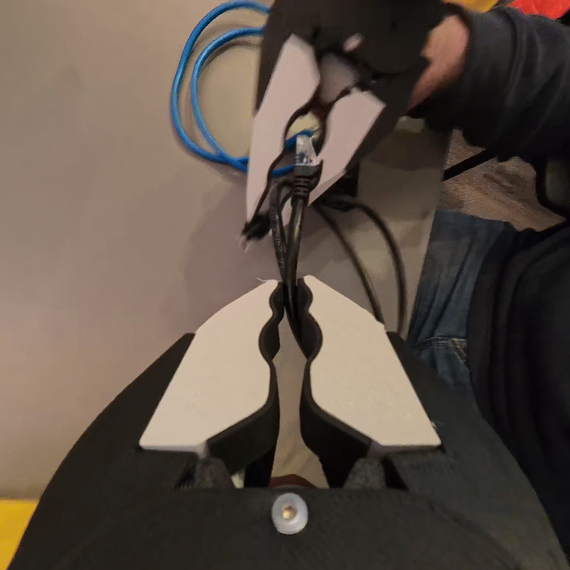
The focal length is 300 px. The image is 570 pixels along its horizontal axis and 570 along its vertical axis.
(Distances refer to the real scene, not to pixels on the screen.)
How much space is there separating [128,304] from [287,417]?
0.568 feet

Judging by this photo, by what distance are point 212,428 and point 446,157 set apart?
0.43 metres

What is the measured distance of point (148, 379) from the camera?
3.05 inches

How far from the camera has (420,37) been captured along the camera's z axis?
0.560 ft

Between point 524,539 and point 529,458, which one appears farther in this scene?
point 529,458

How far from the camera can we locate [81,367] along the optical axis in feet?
0.77

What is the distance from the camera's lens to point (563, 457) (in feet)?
0.89

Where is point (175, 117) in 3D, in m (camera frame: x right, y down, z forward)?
(-0.096, -0.145, 0.277)

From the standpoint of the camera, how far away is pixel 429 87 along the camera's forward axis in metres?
0.25

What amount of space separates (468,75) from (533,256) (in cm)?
21.9

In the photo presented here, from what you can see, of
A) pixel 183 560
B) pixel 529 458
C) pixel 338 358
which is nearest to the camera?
pixel 183 560

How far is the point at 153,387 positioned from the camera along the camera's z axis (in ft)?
0.24

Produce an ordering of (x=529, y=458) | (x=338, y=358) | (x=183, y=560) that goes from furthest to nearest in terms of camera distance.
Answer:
(x=529, y=458), (x=338, y=358), (x=183, y=560)

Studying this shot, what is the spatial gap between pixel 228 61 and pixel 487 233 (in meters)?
0.39

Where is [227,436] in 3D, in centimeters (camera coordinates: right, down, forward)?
(-1.2, 3.3, 6.3)

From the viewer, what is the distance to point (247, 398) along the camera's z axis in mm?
71

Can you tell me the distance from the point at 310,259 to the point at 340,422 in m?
0.25

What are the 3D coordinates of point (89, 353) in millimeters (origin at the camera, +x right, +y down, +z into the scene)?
(-155, 56, 237)

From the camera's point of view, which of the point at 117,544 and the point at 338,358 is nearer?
the point at 117,544

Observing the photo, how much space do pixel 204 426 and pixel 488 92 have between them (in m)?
0.36

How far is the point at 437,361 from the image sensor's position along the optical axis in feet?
1.20

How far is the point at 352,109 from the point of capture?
18.6cm
